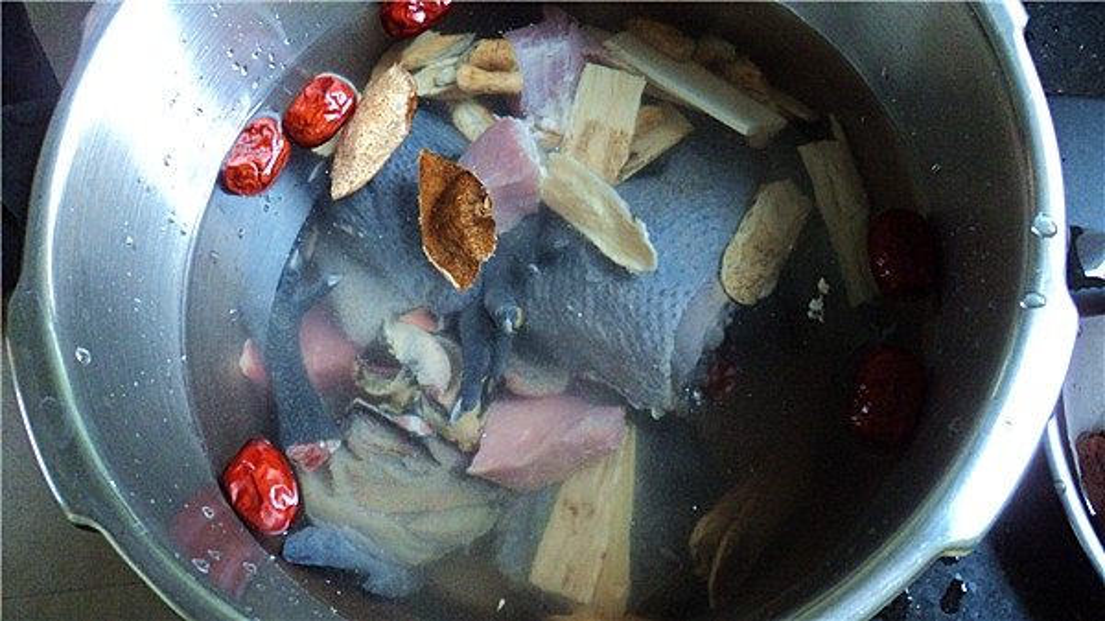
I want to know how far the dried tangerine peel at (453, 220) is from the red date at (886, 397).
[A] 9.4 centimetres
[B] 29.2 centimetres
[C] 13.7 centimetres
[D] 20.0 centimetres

C

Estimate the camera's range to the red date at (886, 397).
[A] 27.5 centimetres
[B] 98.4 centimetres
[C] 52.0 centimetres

C

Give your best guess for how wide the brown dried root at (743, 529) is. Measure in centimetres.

1.9 centimetres

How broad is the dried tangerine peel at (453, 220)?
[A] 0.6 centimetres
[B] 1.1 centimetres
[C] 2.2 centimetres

C

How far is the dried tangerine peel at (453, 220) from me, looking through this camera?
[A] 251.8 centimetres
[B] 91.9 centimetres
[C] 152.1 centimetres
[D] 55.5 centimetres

D

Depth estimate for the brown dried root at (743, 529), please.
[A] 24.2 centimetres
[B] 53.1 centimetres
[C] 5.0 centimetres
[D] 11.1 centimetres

B

